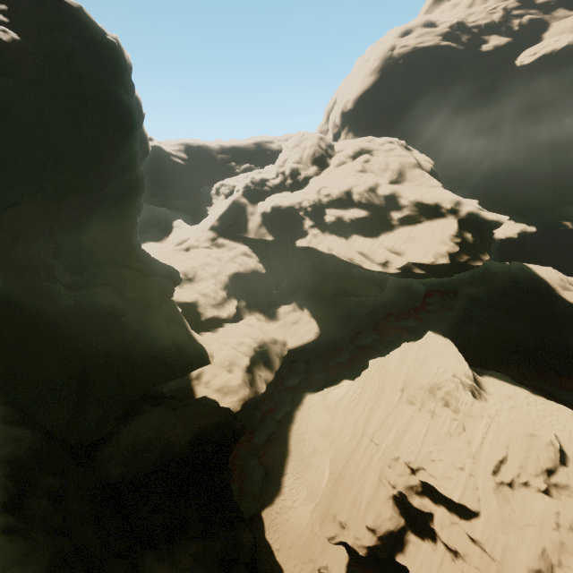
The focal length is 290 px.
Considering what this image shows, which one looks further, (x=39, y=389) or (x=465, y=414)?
(x=465, y=414)

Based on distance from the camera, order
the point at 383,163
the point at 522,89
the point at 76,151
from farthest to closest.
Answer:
the point at 522,89 > the point at 383,163 > the point at 76,151

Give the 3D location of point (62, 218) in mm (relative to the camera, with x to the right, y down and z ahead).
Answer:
(-12806, -3911, 16359)

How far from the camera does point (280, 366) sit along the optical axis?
107ft

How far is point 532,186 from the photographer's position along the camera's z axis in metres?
53.0

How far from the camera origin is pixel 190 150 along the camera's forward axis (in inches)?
2484

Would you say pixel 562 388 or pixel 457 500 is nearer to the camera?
pixel 457 500

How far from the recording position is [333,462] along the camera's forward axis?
18.8m

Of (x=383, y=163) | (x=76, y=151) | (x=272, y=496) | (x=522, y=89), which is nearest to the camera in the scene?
(x=76, y=151)

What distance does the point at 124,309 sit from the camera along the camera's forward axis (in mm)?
17234

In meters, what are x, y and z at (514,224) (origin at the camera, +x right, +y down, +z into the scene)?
(40.83, -11.15, 51.34)

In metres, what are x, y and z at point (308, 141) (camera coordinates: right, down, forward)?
(3.51, -23.25, 45.78)

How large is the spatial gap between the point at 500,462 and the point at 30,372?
24.4 m

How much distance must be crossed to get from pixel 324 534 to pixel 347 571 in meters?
2.45

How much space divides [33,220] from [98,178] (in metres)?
4.24

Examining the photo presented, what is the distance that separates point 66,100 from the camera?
15625 millimetres

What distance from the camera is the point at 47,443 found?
482 inches

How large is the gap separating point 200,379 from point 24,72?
73.7 ft

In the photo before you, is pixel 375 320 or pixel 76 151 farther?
pixel 375 320

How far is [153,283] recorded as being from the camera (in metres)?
20.0

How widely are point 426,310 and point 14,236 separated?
172ft

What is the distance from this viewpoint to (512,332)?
3094 centimetres

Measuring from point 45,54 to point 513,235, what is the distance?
62.8 meters
